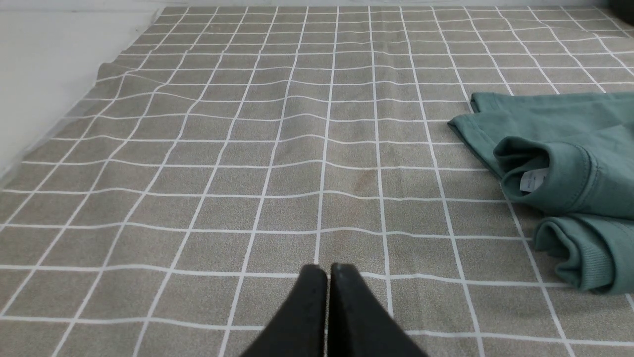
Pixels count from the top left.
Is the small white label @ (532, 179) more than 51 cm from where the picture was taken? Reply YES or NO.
NO
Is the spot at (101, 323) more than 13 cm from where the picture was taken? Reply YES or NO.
YES
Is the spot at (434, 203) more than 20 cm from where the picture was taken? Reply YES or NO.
YES
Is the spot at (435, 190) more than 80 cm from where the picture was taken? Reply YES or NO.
NO
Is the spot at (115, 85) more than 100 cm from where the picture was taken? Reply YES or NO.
NO
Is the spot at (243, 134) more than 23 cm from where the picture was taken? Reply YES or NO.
YES
